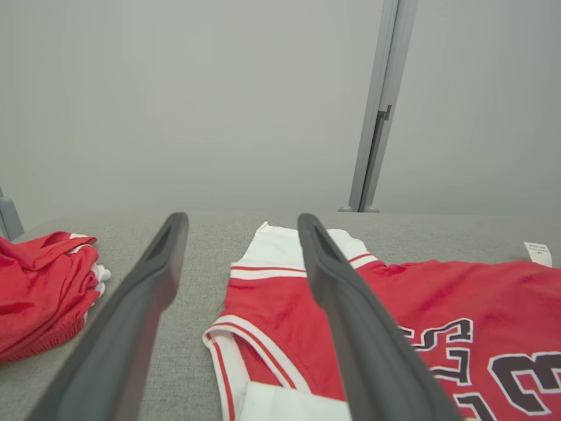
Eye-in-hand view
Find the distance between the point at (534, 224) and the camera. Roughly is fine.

19 in

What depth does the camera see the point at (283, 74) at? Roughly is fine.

25 in

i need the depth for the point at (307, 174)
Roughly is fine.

29 in

